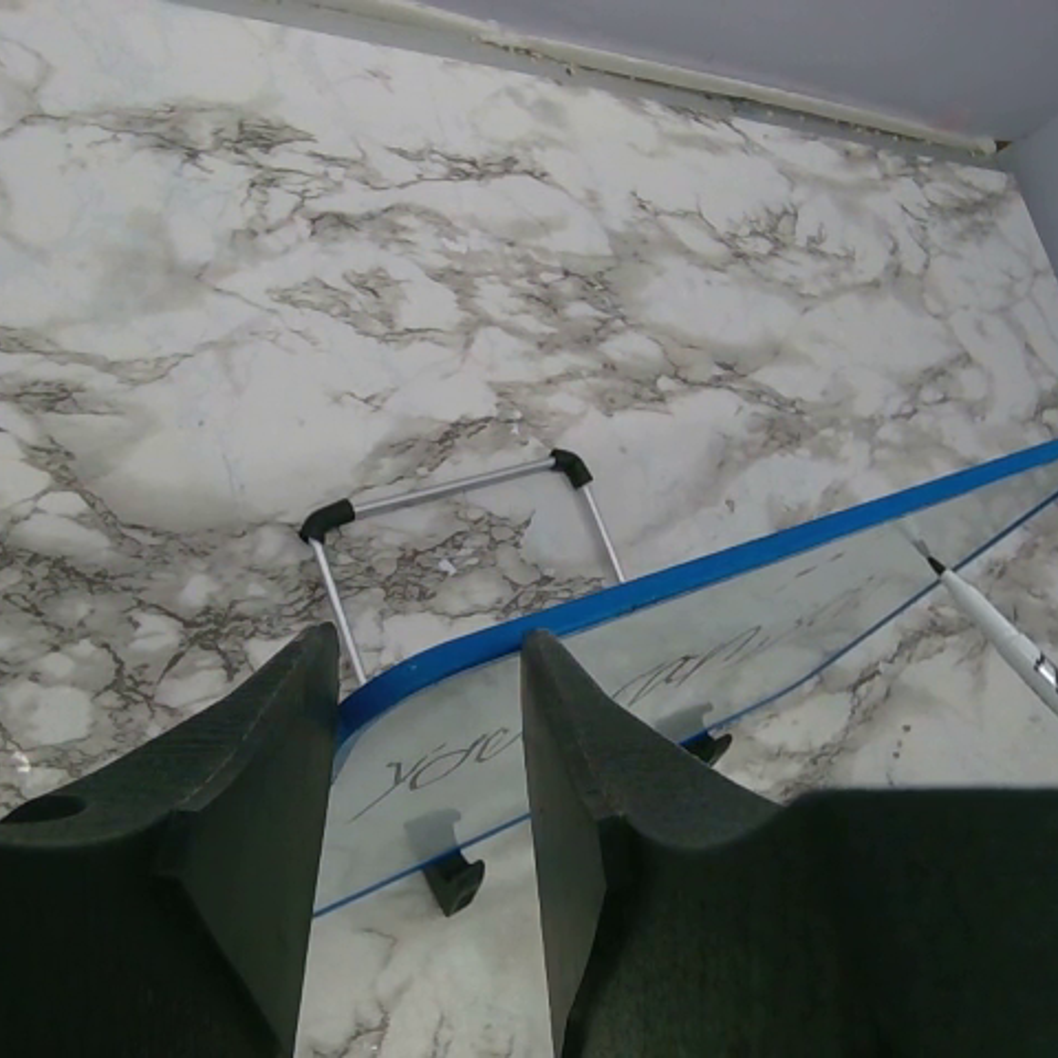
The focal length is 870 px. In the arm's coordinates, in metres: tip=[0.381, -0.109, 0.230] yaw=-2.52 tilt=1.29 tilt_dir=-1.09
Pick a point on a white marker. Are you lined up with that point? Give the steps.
White marker: at (1017, 649)
Spot straight below the gripper: (424, 651)
Gap right in the picture ≈ 0.220 m
Gap up in the picture ≈ 0.033 m
Picture right, in the arm's axes = (cos(yaw), sin(yaw)) = (cos(-2.52), sin(-2.52)) = (-0.813, -0.582)
Picture up, in the arm's axes = (-sin(yaw), cos(yaw)) = (0.582, -0.813)
Move = gap right × picture right + gap up × picture up = 0.220 × (-0.813, -0.582) + 0.033 × (0.582, -0.813) = (-0.160, -0.155) m
Goal = tip + move = (0.381, -0.109) + (-0.160, -0.155) = (0.221, -0.264) m
Distance to move = √((-0.160)² + (-0.155)²) = 0.223 m
Lined up (within 0.02 m)? 0.223 ≥ 0.02, so no
